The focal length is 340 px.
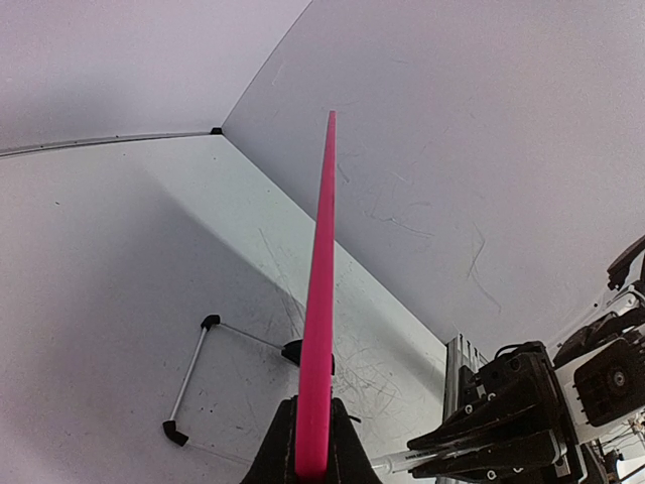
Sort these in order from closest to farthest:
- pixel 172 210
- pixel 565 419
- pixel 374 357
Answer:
pixel 565 419, pixel 172 210, pixel 374 357

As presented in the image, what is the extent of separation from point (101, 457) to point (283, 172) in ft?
2.147

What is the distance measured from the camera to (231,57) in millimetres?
613

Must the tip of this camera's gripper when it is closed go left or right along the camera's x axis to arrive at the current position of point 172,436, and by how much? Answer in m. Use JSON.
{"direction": "left", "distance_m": 0.123}

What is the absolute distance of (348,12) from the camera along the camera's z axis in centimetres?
62.2

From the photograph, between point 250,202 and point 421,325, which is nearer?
point 250,202

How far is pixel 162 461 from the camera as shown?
8.86 inches

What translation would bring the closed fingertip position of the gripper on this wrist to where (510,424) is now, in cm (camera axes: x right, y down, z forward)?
(11.3, 5.7, 6.1)

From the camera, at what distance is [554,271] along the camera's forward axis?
1.973 feet

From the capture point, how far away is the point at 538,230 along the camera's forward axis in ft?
1.960

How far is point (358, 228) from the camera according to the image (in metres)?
0.731

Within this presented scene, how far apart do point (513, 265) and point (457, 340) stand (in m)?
0.211

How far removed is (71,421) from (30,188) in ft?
0.917

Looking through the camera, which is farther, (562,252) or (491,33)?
(562,252)

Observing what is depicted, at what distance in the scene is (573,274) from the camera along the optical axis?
0.587 metres

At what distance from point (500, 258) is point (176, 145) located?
0.684 metres

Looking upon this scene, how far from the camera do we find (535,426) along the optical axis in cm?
14.8

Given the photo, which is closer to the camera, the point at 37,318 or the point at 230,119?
the point at 37,318

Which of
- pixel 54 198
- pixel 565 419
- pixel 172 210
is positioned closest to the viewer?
pixel 565 419

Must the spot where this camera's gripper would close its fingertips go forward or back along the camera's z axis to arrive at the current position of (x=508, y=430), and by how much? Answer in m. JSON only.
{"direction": "forward", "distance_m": 0.061}

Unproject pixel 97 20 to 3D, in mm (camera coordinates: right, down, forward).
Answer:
(-282, -280, 324)

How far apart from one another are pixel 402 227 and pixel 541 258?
1.021 feet

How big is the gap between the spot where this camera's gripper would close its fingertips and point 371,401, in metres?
0.394

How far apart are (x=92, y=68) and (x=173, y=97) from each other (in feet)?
0.675

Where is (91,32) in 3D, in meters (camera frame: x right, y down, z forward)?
(-0.293, -0.266, 0.330)

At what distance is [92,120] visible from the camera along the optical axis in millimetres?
445

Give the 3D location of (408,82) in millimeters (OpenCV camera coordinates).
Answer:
(189, -306, 623)
